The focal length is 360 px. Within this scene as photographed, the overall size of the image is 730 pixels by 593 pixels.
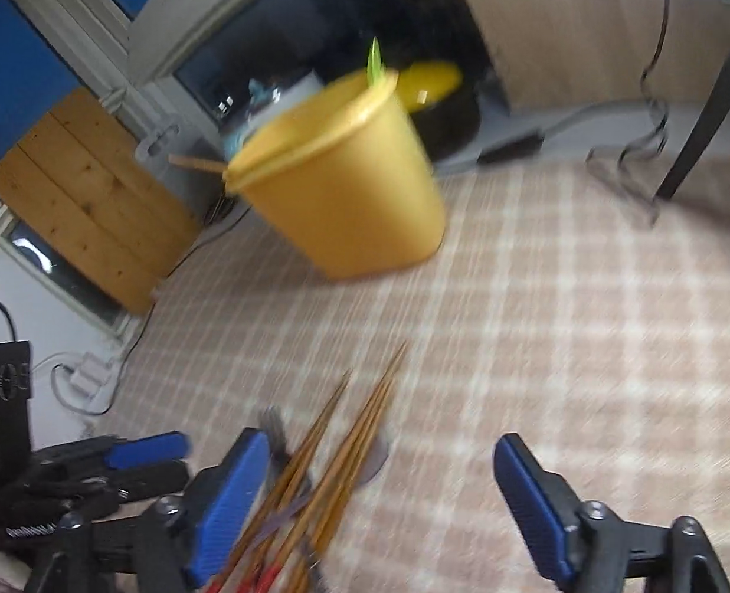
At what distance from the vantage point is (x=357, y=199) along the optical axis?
0.806 feet

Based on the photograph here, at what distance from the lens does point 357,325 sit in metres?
0.293

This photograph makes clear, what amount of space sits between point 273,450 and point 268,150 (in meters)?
0.257

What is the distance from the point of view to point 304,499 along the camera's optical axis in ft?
0.687

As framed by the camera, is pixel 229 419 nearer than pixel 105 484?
No

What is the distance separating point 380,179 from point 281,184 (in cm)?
6.8

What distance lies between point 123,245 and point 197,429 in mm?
453

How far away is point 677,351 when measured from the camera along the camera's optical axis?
0.491 ft

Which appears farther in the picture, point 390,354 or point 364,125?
point 390,354

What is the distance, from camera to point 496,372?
208mm

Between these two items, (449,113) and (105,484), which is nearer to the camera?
(105,484)

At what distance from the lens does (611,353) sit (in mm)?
174

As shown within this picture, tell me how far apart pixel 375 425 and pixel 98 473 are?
0.624 feet

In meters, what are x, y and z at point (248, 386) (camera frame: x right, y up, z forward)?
(-0.109, -0.082, 0.319)

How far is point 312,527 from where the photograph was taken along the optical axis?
0.639 ft

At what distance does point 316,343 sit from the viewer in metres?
0.305

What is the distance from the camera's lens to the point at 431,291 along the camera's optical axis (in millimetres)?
275

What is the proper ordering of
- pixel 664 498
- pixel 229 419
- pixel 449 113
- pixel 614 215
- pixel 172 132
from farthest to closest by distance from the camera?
pixel 172 132, pixel 449 113, pixel 229 419, pixel 614 215, pixel 664 498

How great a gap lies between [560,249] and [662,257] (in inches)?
3.11

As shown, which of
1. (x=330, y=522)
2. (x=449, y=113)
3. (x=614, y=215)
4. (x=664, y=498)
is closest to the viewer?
(x=664, y=498)

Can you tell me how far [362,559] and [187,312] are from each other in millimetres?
431

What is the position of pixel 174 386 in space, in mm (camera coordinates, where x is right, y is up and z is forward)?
(-235, -104, 391)

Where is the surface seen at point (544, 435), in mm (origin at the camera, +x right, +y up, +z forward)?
(97, -73, 169)
